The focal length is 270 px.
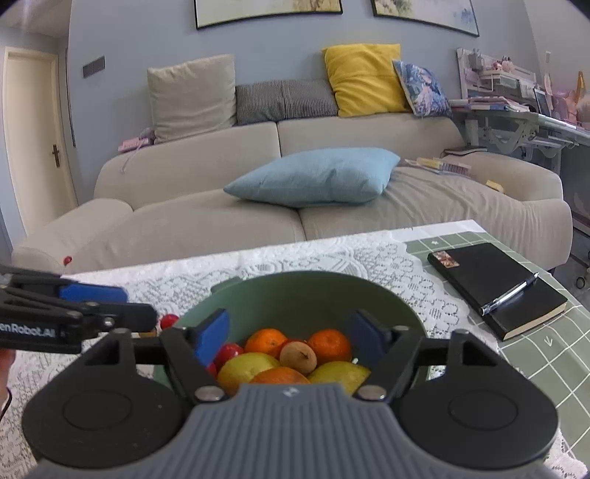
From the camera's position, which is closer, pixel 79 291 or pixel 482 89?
pixel 79 291

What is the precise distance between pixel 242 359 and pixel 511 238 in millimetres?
794

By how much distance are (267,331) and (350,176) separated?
489 millimetres

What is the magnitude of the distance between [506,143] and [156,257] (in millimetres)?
1658

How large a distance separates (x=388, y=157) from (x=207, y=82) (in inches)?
36.80

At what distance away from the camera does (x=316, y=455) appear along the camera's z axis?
3.5cm

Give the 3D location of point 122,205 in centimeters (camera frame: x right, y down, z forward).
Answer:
(-79.4, -20.0, 111.5)

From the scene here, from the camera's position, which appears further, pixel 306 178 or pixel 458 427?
pixel 306 178

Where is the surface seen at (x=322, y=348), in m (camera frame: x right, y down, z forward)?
(0.027, 0.089, 0.234)

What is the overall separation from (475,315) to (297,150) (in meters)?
1.08

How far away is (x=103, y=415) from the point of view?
0.04 m

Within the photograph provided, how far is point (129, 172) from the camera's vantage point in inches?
45.15

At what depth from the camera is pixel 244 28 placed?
1.09 m

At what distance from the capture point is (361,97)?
3.779 feet

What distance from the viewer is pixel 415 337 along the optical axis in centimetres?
8.8

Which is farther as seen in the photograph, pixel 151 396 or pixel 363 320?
pixel 363 320

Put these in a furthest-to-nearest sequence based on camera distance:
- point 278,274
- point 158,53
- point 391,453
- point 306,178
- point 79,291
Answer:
point 158,53 → point 306,178 → point 278,274 → point 79,291 → point 391,453

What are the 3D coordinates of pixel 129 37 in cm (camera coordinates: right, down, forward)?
(-92.8, -120.6, 101.5)

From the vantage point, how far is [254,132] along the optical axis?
117.9cm

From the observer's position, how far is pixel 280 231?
0.64 m

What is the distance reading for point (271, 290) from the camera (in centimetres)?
26.8

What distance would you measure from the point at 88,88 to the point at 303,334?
1814 millimetres

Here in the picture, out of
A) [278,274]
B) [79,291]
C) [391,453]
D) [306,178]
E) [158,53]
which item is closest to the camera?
[391,453]
